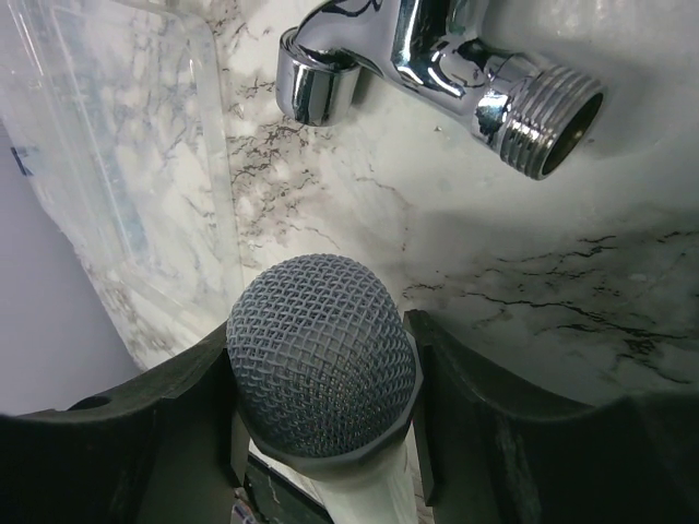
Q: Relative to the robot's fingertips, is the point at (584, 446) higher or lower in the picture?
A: lower
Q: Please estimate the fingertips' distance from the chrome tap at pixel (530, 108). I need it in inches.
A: 3.8 inches
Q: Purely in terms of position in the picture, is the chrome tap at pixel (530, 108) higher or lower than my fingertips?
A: higher
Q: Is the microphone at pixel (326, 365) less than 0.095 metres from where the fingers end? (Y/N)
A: Y
